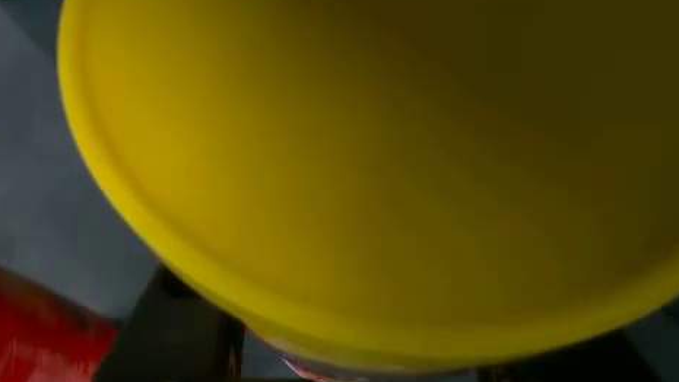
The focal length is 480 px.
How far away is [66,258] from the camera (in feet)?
0.976

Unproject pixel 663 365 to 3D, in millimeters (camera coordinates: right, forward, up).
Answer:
(182, 289, -98)

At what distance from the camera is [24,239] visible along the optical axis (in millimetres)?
301

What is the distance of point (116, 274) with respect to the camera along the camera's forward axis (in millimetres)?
294

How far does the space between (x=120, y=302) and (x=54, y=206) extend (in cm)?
8.7

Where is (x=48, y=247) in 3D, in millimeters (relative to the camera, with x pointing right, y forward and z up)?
(-187, 300, -36)

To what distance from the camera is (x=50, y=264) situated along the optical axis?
0.295m

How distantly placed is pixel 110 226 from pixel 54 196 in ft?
0.159

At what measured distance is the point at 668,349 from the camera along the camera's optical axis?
29.3cm

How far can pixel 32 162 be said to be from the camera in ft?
1.076

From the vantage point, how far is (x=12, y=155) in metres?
0.329

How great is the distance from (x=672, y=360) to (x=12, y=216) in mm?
414

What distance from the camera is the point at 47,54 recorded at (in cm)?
37.6

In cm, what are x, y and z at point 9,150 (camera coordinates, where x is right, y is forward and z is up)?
(-23.8, 33.1, 2.9)

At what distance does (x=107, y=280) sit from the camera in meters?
0.292
